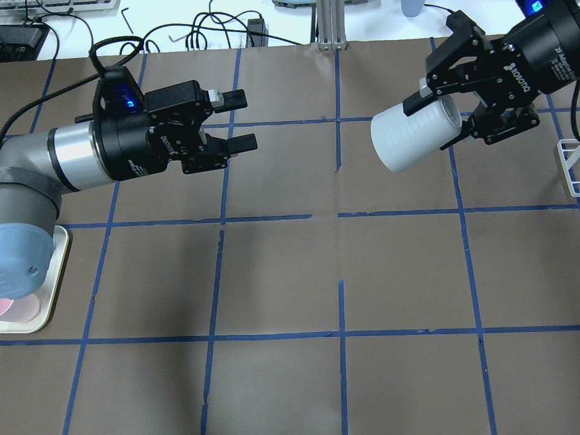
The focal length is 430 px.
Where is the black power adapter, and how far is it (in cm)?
(258, 25), 121.7 cm
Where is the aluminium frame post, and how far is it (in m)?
(331, 13), 0.968 m
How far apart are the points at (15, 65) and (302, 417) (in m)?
1.127
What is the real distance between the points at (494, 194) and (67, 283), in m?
0.877
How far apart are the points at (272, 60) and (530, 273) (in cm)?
76.3
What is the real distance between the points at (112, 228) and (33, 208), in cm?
48.3
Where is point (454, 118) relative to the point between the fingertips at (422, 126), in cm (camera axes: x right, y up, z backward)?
3.3, 0.6, 1.3
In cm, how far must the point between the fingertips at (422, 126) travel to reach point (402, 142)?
3.9
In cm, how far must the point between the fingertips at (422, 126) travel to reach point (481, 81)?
8.8
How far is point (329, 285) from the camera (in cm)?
82.6
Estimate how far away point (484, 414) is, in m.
0.717
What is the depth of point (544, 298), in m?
0.795
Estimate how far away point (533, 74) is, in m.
0.392
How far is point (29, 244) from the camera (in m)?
0.418
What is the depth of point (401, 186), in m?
0.904
